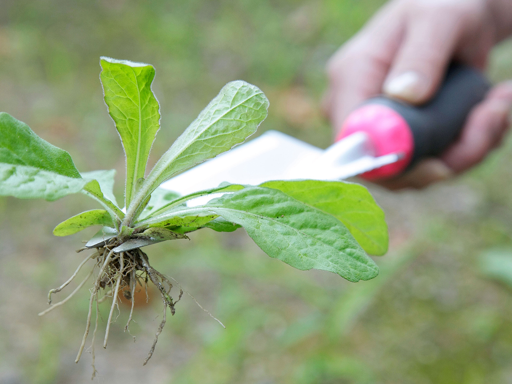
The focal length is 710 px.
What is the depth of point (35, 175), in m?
0.230
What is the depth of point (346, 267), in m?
0.230
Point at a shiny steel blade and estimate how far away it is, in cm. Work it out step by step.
Pixel: (281, 163)
Edge pixels: (161, 186), (399, 155)
Apparent size = sqrt((399 - 161)**2 + (186 - 155)**2) = 240 px
Real size ~ 11.7 cm
Distance = focal length * real size / apparent size = 710 * 11.7 / 240 = 34.6 cm
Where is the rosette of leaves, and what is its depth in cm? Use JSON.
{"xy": [164, 212], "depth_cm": 25.4}
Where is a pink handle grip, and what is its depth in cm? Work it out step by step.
Pixel: (382, 137)
Edge pixels: (360, 107), (404, 169)
Apparent size = sqrt((404 - 360)**2 + (169 - 107)**2) = 76 px
Real size ~ 4.1 cm
Distance = focal length * real size / apparent size = 710 * 4.1 / 76 = 38.3 cm
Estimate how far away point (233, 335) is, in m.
0.487
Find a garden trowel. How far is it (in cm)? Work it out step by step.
Pixel: (356, 142)
Edge pixels: (161, 186), (483, 97)
Apparent size = sqrt((483 - 161)**2 + (186 - 97)**2) = 334 px
Real size ~ 17.6 cm
Distance = focal length * real size / apparent size = 710 * 17.6 / 334 = 37.4 cm
